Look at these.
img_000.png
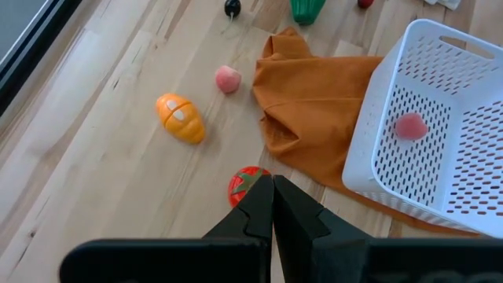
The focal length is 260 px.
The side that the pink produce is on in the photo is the right.
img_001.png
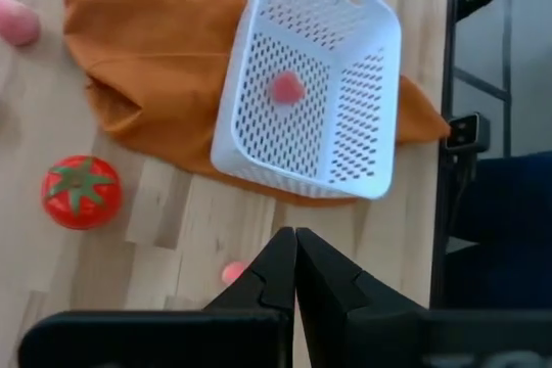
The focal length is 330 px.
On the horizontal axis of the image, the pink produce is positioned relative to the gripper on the left.
